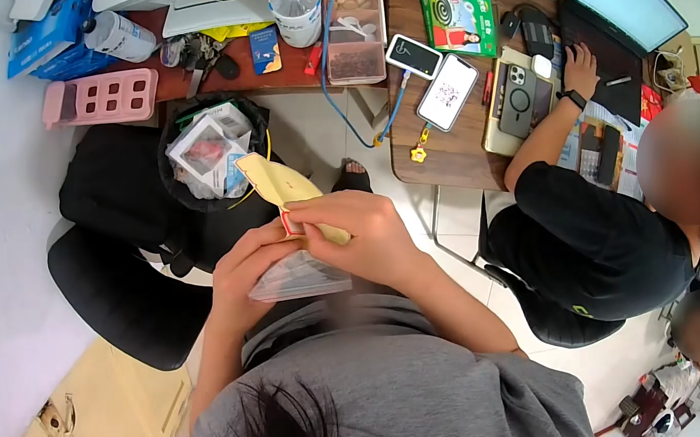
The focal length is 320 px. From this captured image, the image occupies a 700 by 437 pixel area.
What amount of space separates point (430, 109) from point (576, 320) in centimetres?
77.1

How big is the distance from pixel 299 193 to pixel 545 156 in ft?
1.75

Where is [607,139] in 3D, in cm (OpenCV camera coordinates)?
(69.8, -24.9, 63.6)

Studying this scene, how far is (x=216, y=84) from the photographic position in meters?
0.60

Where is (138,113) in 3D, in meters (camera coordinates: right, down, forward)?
(-0.484, -0.263, 0.590)

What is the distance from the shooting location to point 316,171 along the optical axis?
4.347ft

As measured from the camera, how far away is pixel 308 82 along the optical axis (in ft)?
2.04

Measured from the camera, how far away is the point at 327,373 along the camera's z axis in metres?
0.22

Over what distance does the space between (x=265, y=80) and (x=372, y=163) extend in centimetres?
96.5

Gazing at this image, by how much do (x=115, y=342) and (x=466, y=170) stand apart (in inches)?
34.21

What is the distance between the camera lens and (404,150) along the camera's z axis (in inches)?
24.31

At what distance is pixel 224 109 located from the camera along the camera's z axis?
54.1 cm

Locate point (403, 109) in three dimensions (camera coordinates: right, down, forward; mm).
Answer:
(104, -218, 595)

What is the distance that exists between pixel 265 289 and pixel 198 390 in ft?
0.63

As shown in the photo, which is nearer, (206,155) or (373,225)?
(373,225)

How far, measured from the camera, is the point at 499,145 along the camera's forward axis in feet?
2.04

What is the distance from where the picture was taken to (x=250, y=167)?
0.32 metres

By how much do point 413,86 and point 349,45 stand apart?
16.4 centimetres

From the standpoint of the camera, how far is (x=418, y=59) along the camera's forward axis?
0.55 meters
